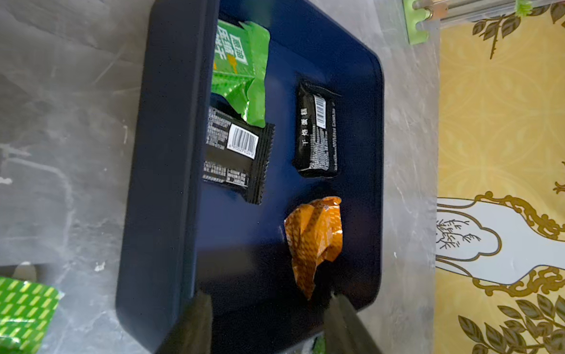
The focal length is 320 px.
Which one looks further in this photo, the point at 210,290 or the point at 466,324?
the point at 466,324

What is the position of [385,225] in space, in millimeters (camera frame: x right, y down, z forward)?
(130, 55, 432)

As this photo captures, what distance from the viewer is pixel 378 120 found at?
0.276 metres

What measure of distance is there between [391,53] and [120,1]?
37.8 centimetres

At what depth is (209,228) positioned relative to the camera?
0.688ft

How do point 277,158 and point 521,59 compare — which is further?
point 521,59

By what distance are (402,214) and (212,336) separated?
355 mm

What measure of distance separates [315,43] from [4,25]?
194 mm

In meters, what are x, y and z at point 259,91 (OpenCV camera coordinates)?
(-0.016, -0.056, 0.217)

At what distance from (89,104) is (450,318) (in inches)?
26.98

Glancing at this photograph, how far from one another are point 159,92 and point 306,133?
14.1cm

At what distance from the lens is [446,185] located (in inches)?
25.93

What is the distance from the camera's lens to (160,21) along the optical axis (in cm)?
16.0

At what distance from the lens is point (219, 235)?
0.216 m

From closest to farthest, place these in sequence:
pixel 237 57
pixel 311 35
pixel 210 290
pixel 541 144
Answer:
pixel 237 57
pixel 210 290
pixel 311 35
pixel 541 144

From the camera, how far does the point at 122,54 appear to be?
159 mm

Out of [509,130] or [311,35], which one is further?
[509,130]

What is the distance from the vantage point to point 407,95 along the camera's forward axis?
49.1 centimetres

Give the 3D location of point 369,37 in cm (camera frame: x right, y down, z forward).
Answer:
(10.7, -16.2, 38.9)

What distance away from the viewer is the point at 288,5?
0.629 ft

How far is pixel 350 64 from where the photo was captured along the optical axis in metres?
0.277

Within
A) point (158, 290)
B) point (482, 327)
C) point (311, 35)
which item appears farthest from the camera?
point (482, 327)

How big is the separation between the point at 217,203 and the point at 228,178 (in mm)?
23
